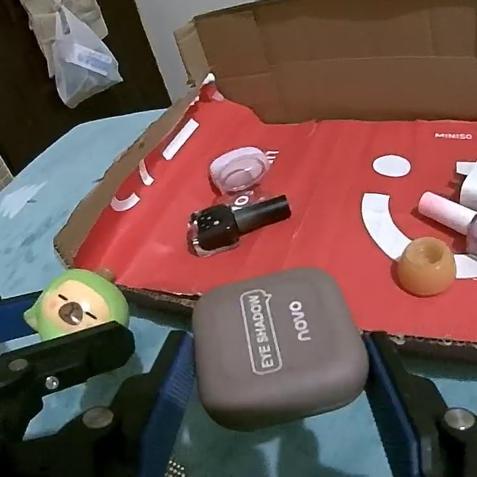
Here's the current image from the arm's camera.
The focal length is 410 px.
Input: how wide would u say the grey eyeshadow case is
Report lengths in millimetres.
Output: Around 47 mm across.
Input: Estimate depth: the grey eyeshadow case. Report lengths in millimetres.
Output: I'd say 108 mm.
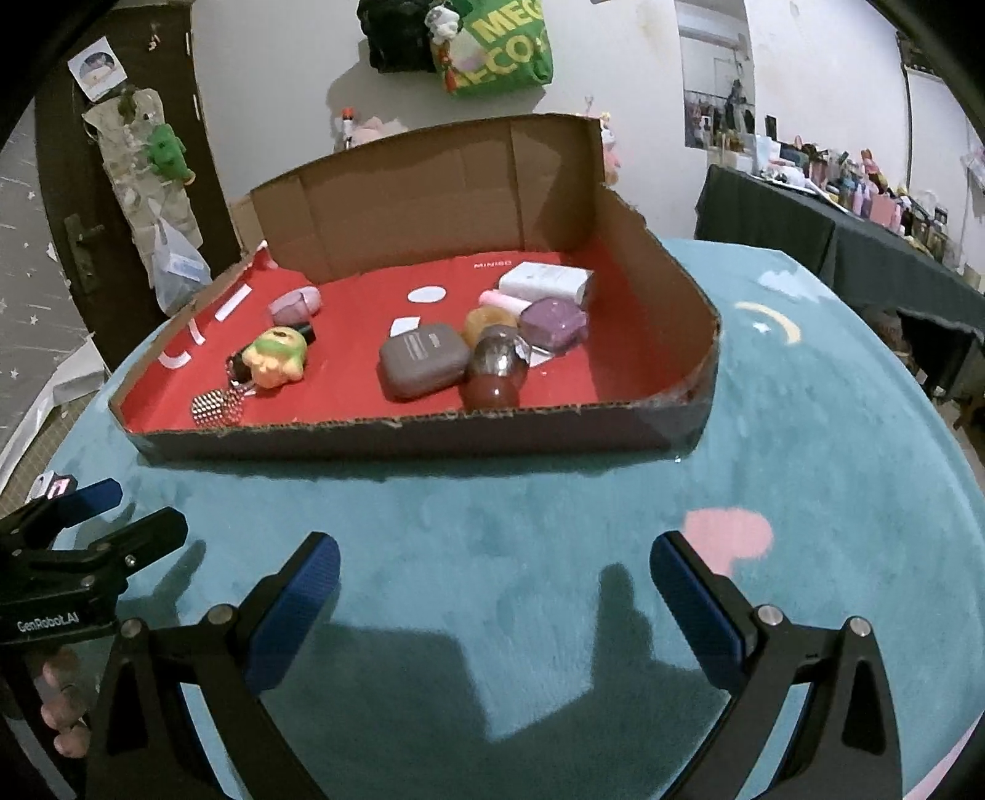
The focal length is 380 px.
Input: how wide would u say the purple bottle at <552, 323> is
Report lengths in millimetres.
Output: Around 41 mm across.
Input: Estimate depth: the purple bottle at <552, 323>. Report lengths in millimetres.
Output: I'd say 216 mm.
